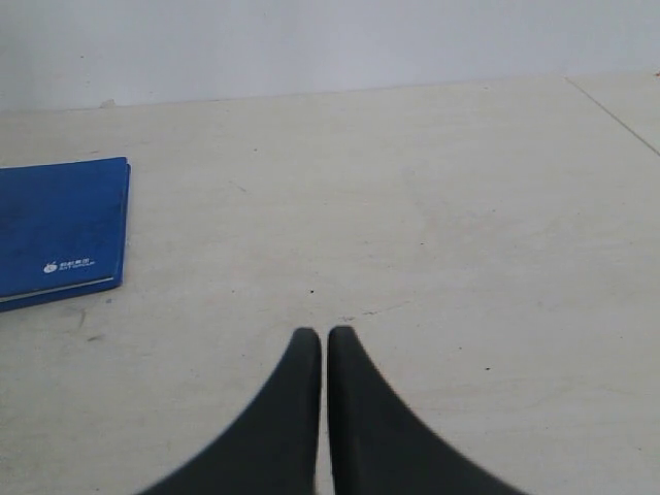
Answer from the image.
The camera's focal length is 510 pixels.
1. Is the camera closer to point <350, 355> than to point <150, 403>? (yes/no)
Yes
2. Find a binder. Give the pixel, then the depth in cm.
<62, 232>, 41 cm
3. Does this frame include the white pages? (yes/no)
No
